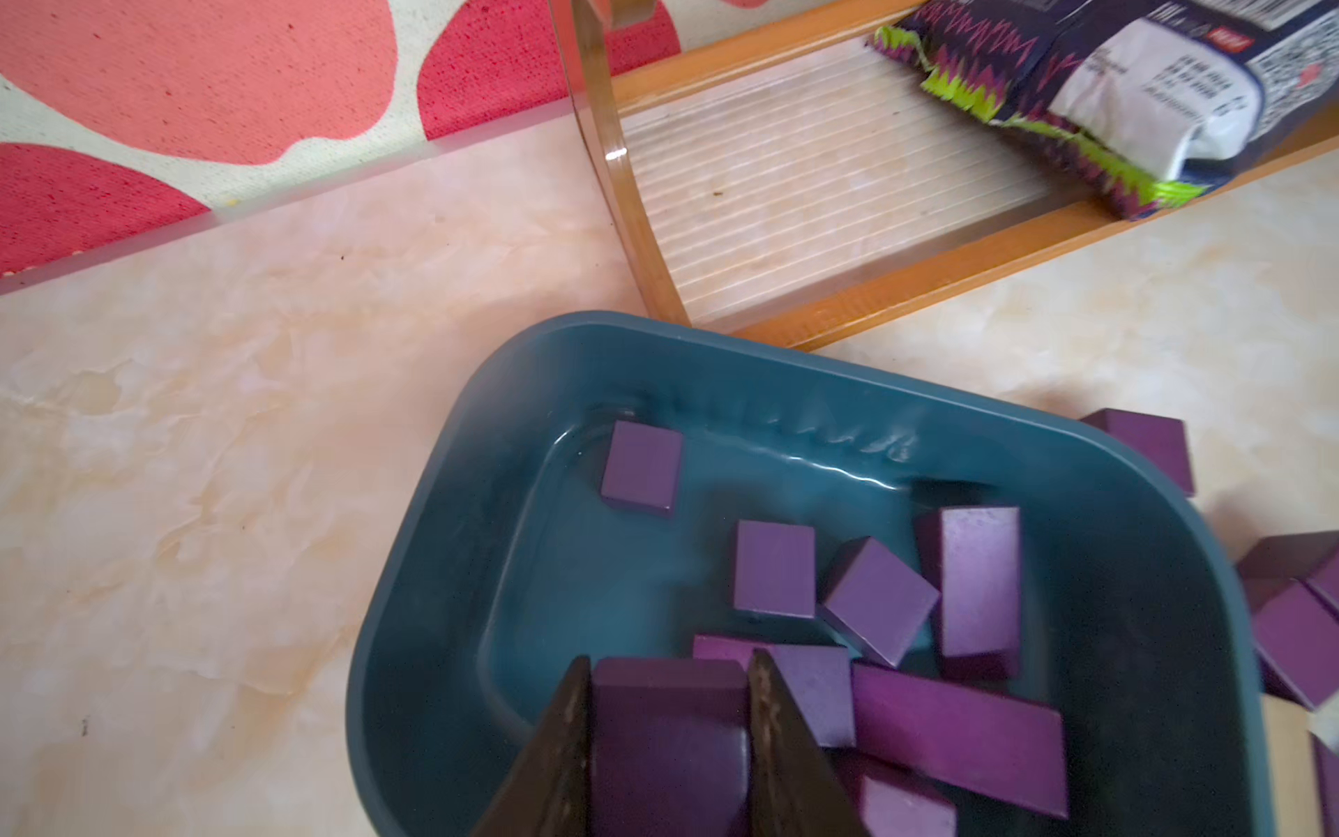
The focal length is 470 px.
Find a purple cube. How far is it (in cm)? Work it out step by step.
Location: (881, 600)
Opposite edges: (844, 637), (904, 563)
Size in pixels = √((904 - 844)² + (637 - 563)²) = 95 px
True size ≈ 3.3 cm
Depth = focal length · true size / size in pixels = 470 · 3.3 / 95 = 16.3 cm
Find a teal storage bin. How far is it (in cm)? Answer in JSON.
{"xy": [527, 577], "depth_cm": 20.6}
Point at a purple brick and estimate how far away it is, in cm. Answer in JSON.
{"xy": [973, 739], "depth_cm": 16.2}
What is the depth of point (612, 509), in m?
0.21
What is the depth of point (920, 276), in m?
0.21
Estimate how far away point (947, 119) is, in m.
0.27
